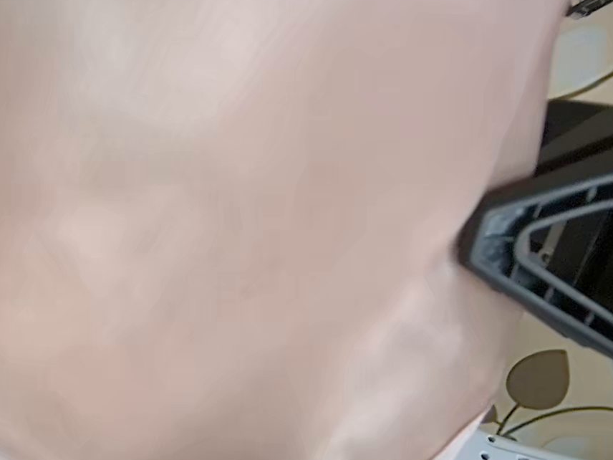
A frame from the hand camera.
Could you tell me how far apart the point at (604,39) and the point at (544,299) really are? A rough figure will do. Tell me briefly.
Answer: Looks like 0.52 m.
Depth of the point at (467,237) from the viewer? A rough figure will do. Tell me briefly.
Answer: That's 0.13 m.
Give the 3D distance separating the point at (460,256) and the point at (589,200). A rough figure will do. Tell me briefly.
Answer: Somewhere around 0.04 m.
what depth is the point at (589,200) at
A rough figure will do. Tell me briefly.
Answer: About 0.14 m.
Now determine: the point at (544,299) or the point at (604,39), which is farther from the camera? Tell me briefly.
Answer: The point at (604,39) is more distant.
